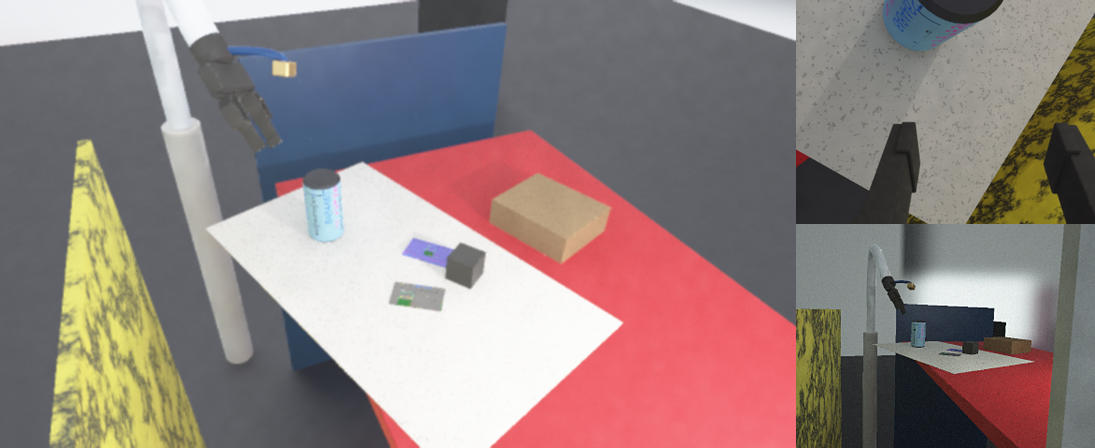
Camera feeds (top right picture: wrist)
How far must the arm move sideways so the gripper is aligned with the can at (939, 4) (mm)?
left by 21 millimetres

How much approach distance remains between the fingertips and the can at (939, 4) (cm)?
7.2 centimetres

